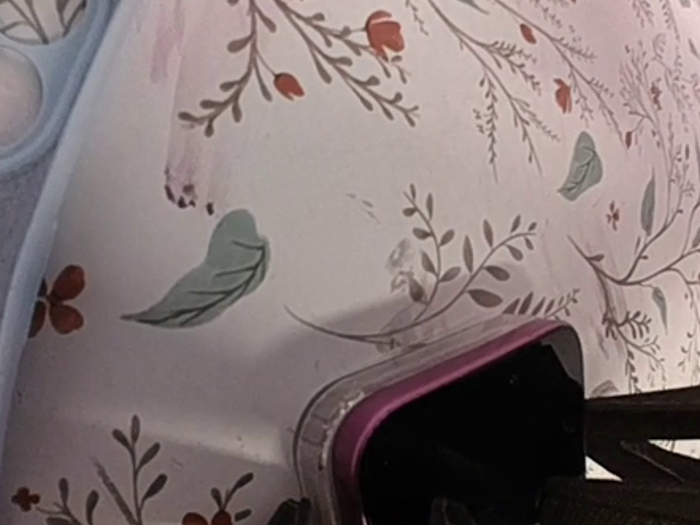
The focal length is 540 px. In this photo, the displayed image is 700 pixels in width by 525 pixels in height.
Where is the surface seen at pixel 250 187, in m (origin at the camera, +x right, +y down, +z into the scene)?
(-0.018, -0.013, 0.094)

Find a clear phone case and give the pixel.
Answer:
[323,436]

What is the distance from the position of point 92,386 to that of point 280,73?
6.5 cm

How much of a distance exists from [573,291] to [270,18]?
12.0cm

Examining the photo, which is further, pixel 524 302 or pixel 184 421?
pixel 524 302

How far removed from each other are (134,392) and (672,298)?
0.23m

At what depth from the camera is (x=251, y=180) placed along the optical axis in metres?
0.09

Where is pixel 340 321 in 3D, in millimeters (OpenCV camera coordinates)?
(-2, 11, 105)

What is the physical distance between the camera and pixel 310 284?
0.10m

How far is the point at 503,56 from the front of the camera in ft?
0.46

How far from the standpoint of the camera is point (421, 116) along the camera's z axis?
0.394 ft

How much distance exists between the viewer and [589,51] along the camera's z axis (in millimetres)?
175

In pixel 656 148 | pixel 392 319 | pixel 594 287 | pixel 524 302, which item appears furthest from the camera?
pixel 656 148

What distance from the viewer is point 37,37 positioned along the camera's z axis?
0.226 feet

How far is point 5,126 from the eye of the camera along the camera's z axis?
0.07 meters

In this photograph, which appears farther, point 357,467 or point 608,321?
point 608,321

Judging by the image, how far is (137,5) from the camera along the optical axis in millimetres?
81

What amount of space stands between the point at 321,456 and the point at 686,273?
0.740ft
